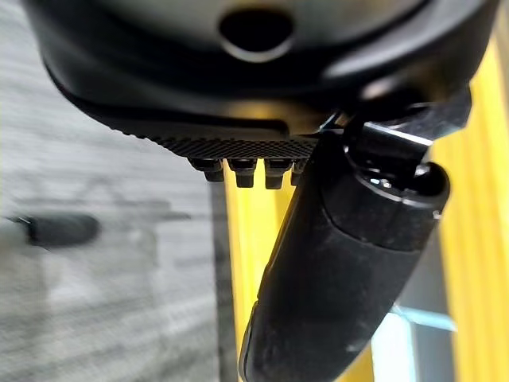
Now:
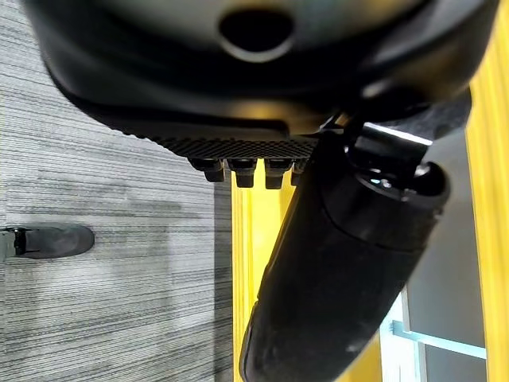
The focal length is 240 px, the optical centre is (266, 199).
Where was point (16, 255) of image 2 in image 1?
[28, 243]
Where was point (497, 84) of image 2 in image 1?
hidden
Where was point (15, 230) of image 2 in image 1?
[24, 222]
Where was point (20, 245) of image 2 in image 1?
[31, 234]
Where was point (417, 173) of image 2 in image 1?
on the gripper
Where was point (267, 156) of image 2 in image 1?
on the gripper
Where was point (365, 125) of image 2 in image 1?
on the gripper
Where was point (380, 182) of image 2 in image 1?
on the gripper
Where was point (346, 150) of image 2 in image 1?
on the gripper
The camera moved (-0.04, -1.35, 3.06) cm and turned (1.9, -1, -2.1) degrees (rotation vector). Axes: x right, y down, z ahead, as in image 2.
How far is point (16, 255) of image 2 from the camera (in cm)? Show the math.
In image 1: (28, 243)
Lens distortion: small
With the camera's turn undone = (28, 243) rotated by (-1.9, 1, 2.1) degrees = (33, 242)
Parallax in x = 33 − 16 = 17 px
Pixels from centre = 33 − 266 = -233 px
Depth = (focal length × move right − pixels from centre × move ahead) ÷ parallax = (240 × (-0.04) − (-233) × 3.06) ÷ 17 = (-9.6 − (-712.98)) ÷ 17 = 703.38 ÷ 17 = 41.4 cm
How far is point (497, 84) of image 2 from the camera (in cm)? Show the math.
In image 1: hidden, so can't triangulate
Depth ≈ 20.1 cm
